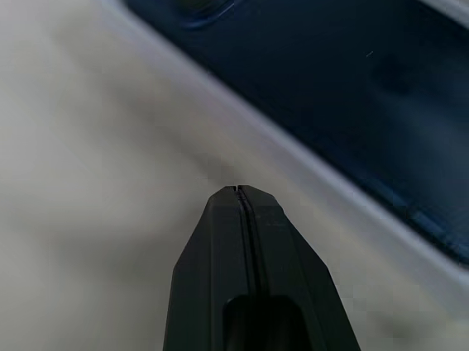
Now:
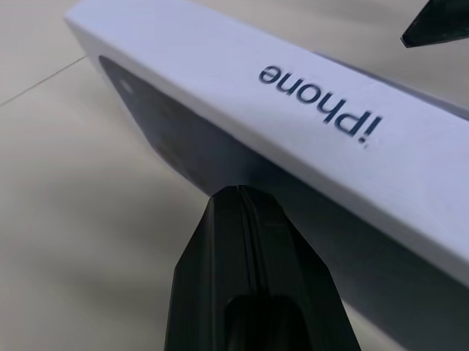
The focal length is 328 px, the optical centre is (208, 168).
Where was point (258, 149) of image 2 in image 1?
moved
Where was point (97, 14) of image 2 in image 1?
out of view
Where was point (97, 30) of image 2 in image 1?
out of view
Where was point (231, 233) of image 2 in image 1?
on the gripper
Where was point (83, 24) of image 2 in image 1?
out of view
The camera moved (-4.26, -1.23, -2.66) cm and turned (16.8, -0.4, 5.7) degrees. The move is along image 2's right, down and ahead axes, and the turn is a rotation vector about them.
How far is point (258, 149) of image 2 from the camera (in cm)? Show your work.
In image 1: it moved, so can't triangulate
Estimated depth ≈ 7.7 cm
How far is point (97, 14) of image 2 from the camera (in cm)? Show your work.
In image 1: out of view, so can't triangulate
Estimated depth ≈ 10.2 cm
